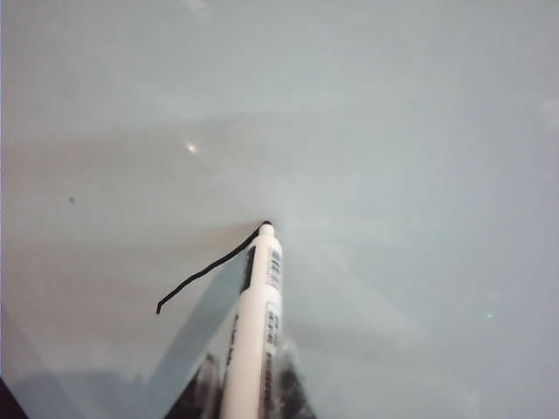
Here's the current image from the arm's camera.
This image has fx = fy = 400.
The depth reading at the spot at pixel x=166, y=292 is 0.23 m.
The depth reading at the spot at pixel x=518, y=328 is 0.16 m.
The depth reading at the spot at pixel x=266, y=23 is 0.18 m.
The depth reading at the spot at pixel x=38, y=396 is 0.32 m.
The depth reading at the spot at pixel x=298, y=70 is 0.18 m.
